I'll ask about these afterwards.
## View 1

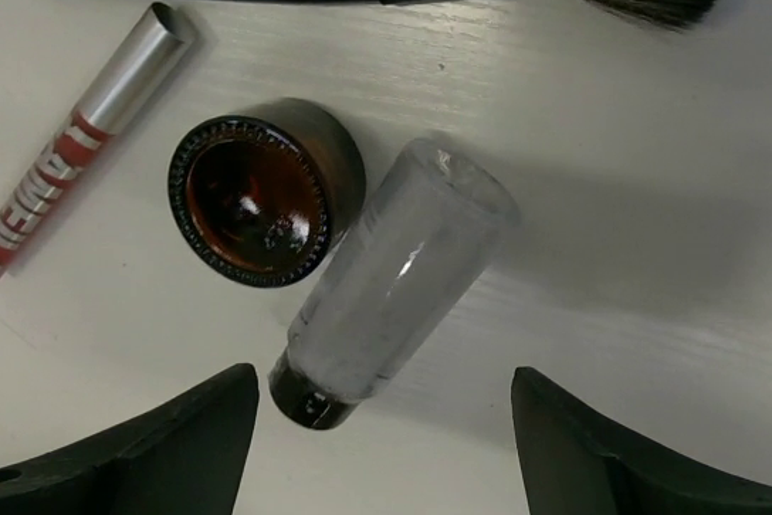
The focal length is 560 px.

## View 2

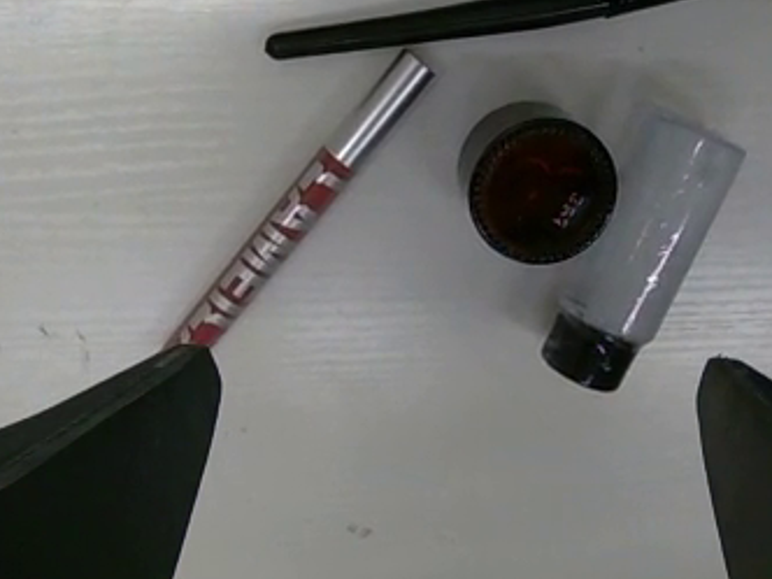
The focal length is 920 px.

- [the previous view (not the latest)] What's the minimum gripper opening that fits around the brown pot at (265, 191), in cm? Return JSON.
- {"answer_cm": 5.2}
